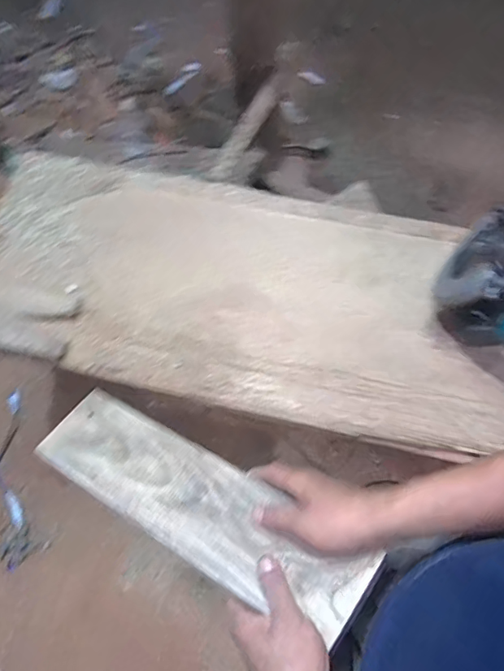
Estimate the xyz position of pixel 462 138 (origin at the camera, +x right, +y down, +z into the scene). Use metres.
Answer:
(0.750, -0.701, 1.846)

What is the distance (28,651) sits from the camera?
1371 mm

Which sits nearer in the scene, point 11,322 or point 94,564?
point 11,322

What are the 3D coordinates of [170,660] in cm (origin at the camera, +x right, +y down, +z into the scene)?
(-20.5, 81.8, 130.4)

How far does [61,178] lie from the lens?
106.1 cm

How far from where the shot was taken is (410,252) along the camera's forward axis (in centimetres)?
94.4

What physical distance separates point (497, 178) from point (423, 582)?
177.2 centimetres

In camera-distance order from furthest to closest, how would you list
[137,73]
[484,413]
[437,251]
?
[137,73], [437,251], [484,413]

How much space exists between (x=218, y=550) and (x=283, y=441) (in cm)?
94.9

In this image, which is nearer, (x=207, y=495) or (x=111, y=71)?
(x=207, y=495)

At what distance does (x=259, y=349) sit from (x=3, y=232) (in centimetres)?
60.0

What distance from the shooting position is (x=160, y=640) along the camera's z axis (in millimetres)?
1385

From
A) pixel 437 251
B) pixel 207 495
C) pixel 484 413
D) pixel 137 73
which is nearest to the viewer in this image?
pixel 207 495

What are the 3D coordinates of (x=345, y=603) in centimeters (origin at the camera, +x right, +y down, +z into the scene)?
(8.4, 24.1, 46.5)

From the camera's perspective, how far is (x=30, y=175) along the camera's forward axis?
1.097 meters

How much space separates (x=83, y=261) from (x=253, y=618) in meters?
0.720

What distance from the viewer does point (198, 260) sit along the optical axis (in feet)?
3.139

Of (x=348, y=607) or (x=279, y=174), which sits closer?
(x=348, y=607)

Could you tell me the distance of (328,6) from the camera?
195.0cm

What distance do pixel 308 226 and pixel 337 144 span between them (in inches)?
43.53

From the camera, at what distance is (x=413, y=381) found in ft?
2.851

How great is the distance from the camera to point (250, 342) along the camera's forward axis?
919 millimetres

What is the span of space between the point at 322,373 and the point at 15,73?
6.118 feet
